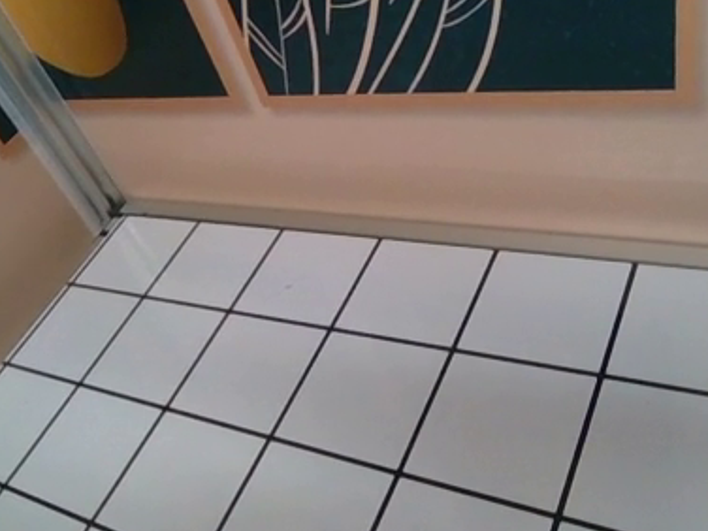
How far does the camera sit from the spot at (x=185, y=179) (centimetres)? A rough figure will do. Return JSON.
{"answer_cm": 76}
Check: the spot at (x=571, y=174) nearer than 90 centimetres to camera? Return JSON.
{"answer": true}
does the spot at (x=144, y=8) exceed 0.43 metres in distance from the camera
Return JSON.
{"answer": true}
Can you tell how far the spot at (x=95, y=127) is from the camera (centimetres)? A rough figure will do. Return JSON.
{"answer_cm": 76}
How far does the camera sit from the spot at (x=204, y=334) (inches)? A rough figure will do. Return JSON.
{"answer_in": 24}
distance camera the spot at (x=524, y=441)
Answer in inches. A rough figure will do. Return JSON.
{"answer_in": 18}
